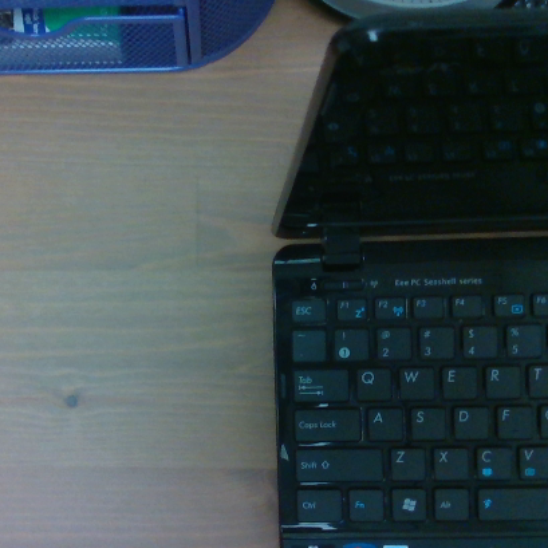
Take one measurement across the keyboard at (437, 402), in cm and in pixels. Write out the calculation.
Physical size ≈ 11.5 cm
Edge pixels: (434, 242), (441, 528)
Size in pixels = √((441 - 434)² + (528 - 242)²) = 286 px
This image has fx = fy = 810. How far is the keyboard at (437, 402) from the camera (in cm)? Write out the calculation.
Distance = focal length · physical size / size in pixels = 810 · 11.5 / 286 = 32.6 cm
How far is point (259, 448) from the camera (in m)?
0.366
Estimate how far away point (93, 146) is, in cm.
38.3
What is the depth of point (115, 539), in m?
0.366
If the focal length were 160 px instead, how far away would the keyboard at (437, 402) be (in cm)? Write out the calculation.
Distance = focal length · physical size / size in pixels = 160 · 11.5 / 286 = 6.4 cm
